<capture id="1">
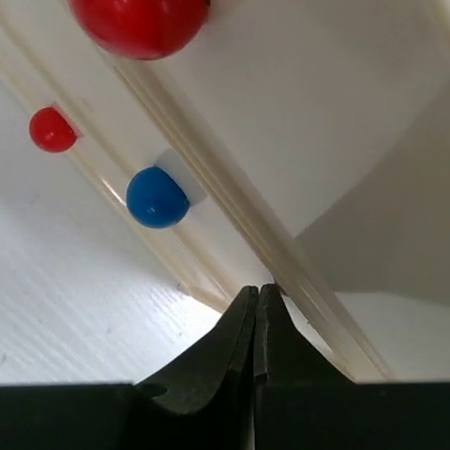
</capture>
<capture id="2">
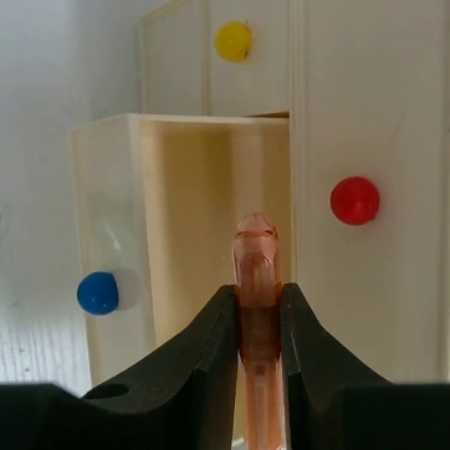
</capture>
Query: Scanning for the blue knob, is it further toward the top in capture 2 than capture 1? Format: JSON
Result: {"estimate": "no"}
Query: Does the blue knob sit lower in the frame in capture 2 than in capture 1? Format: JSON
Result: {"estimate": "yes"}
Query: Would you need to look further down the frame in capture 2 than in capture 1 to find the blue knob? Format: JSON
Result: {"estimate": "yes"}
